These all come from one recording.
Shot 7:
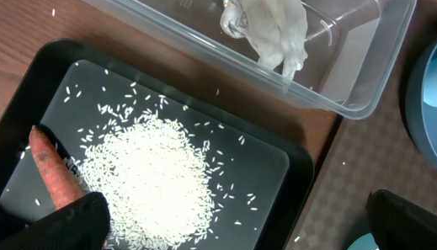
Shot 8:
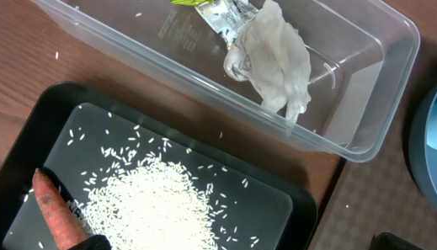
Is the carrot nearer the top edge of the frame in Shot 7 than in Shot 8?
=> yes
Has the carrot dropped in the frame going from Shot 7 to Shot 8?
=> yes
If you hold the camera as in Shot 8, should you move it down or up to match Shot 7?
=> down
